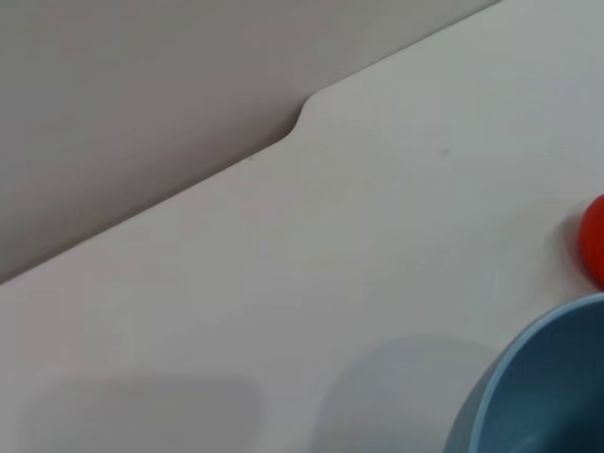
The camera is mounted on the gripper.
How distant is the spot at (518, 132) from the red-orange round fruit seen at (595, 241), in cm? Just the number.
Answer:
12.4
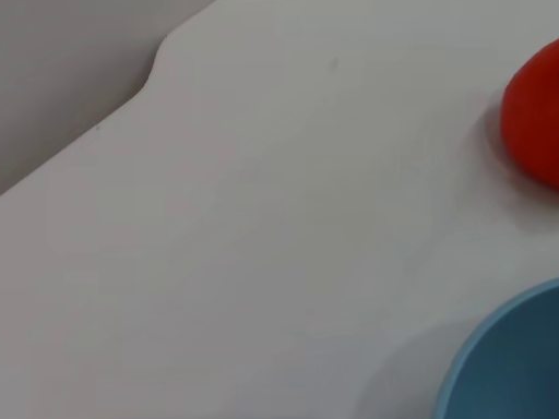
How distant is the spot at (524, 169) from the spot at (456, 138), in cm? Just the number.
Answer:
3.9
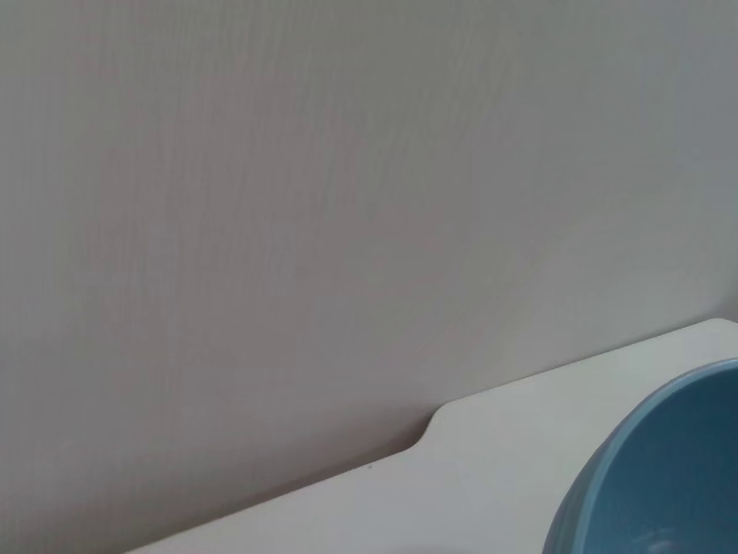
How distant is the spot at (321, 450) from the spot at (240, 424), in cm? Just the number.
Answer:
7.5
